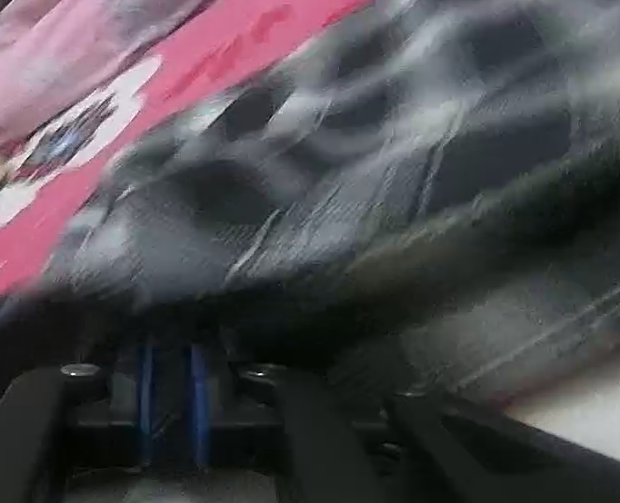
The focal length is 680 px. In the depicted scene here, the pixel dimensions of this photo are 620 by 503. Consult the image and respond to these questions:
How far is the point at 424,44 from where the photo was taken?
28.0 centimetres

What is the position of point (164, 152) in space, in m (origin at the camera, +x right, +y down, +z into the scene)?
(-0.081, -0.055, 0.370)

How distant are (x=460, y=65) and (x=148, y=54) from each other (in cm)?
55.3

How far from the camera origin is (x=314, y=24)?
48.0 centimetres

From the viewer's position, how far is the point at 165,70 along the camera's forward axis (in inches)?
25.23

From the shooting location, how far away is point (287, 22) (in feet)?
1.727

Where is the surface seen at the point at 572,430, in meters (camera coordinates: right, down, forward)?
(0.056, 0.037, 0.132)

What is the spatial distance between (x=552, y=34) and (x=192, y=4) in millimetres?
595

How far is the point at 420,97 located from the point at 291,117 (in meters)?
0.073

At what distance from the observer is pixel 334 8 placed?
0.477m

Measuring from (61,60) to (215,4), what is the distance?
0.190m

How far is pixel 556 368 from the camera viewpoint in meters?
0.139

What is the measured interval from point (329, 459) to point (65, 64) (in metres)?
0.742

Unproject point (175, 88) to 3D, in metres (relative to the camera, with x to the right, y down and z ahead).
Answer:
(-0.115, -0.142, 0.573)

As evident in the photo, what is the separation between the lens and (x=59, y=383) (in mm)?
95

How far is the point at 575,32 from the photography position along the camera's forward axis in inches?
8.70

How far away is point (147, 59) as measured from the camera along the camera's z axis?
70.6 cm

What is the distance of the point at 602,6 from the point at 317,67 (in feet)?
0.505
